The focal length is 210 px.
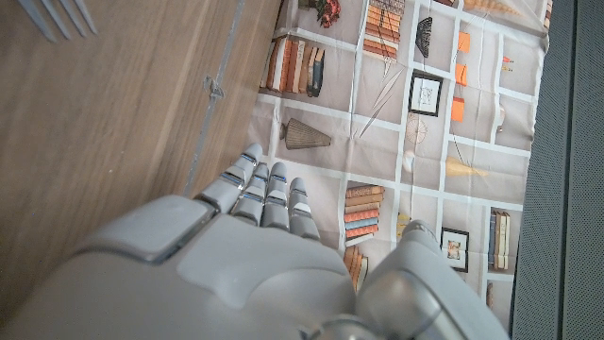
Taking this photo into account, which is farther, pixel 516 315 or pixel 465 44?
pixel 516 315

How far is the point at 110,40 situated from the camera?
11.4 cm

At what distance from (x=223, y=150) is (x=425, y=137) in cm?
53.8

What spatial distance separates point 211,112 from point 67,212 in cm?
18.6

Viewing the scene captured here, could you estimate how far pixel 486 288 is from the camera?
0.619 metres

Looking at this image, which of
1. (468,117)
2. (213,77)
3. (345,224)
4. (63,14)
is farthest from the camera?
(468,117)

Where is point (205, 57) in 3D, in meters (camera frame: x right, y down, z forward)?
(-0.106, -0.118, 0.222)

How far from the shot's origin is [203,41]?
0.689 feet

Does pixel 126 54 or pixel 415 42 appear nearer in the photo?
pixel 126 54

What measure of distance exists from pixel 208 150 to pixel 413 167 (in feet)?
1.734

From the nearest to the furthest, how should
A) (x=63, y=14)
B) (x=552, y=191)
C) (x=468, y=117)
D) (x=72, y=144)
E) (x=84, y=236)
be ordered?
(x=63, y=14) → (x=72, y=144) → (x=84, y=236) → (x=468, y=117) → (x=552, y=191)

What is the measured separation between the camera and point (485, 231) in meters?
0.622

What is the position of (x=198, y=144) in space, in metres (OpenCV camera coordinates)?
(-0.132, -0.037, 0.258)

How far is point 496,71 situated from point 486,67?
0.039 m

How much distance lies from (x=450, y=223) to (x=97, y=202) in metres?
0.730

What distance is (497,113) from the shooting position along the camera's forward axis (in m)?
0.639

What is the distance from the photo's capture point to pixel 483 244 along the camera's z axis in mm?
620

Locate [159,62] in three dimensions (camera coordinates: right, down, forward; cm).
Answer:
(-10.8, -7.9, 15.6)

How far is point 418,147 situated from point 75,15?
65.2cm

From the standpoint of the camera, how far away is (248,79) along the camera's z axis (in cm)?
41.8

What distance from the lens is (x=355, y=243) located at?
54.4cm

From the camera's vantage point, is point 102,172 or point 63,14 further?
point 102,172

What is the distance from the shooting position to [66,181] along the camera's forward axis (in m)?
0.109
